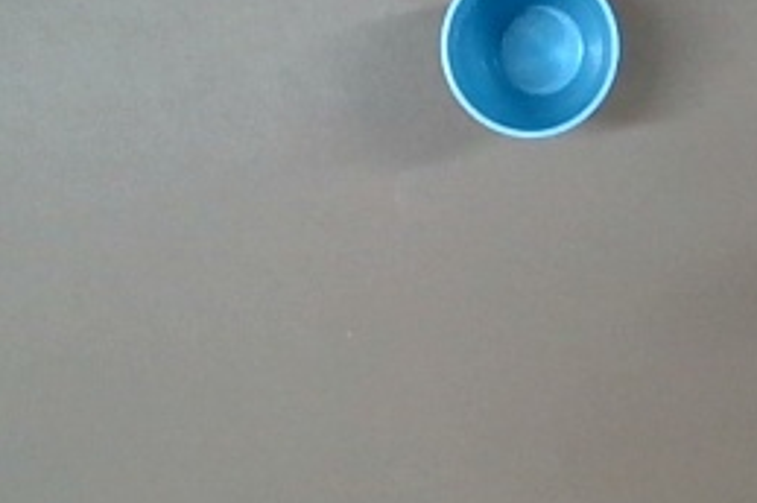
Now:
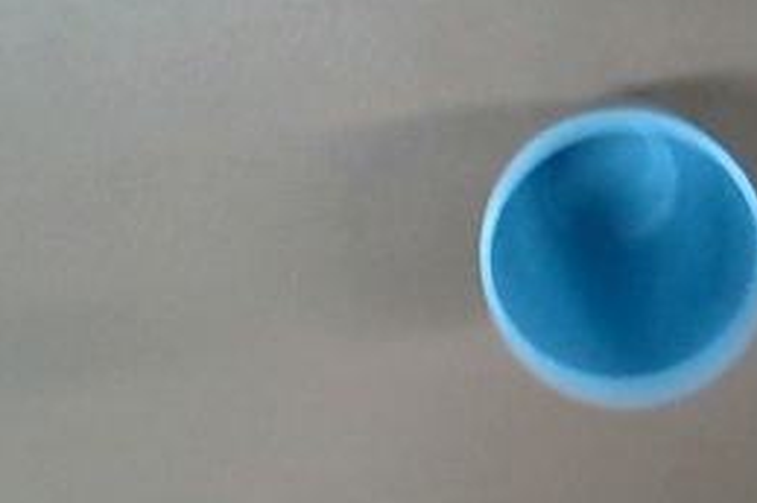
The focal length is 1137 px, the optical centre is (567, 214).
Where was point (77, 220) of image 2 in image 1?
[182, 95]
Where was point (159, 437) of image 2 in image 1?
[237, 247]
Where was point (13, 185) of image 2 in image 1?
[140, 73]
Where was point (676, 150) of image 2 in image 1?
[577, 25]
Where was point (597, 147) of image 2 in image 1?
[524, 26]
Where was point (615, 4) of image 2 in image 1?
out of view
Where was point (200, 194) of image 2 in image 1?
[263, 72]
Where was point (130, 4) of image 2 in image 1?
out of view
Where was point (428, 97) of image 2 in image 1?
out of view
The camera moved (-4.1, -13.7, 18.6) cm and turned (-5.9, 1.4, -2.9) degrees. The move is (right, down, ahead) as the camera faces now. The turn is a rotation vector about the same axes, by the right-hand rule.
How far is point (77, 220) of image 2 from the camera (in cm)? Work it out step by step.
Same point in image 1: (182, 95)
Lens distortion: small
Corrected for the turn = (182, 95) rotated by (5.9, -1.4, 2.9) degrees = (153, -47)
Disparity in y = -47 - 220 = -267 px
Pixels from centre = -47 - 214 = -261 px
Depth = (focal length * move down - pixels from centre * move ahead) / disparity = (1137 * (-13.7) - (-261) * 18.6) / (-267) = (-15576.9 - (-4854.6)) / (-267) = -10722.3 / (-267) = 40.2 cm
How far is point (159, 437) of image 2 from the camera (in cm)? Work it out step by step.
Same point in image 1: (237, 247)
Lens distortion: small
Corrected for the turn = (237, 247) rotated by (5.9, -1.4, 2.9) degrees = (207, 112)
Disparity in y = 112 - 437 = -325 px
Pixels from centre = 112 - 214 = -102 px
Depth = (focal length * move down - pixels from centre * move ahead) / disparity = (1137 * (-13.7) - (-102) * 18.6) / (-325) = (-15576.9 - (-1897.2)) / (-325) = -13679.7 / (-325) = 42.1 cm
